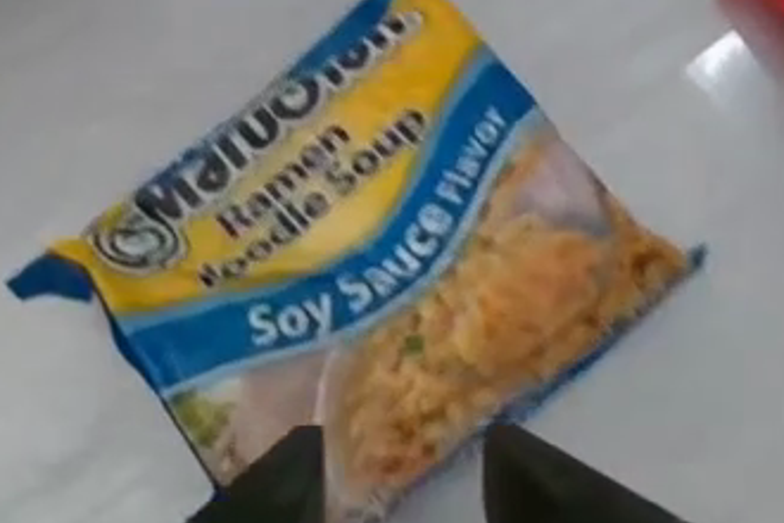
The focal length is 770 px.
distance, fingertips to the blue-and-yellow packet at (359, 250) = 76 millimeters
